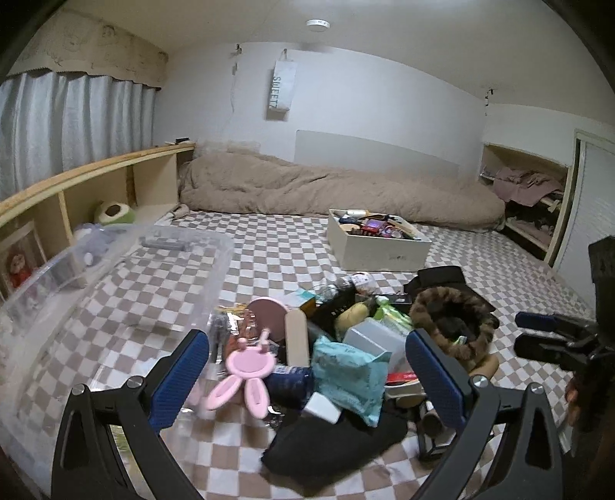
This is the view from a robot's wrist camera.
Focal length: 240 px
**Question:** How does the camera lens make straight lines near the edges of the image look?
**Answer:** Curved, like a wide-angle lens

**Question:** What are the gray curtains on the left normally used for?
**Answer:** Covering a window

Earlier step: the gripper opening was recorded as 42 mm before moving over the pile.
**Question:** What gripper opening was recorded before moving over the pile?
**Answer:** The recorded gripper opening was 42 mm.

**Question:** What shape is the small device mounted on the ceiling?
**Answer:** Round

**Question:** Seen from the camera, which is farther off, the brown-and-white checkered sheet at (277, 254) or the spot at (449, 225)?
**Answer:** the spot at (449, 225)

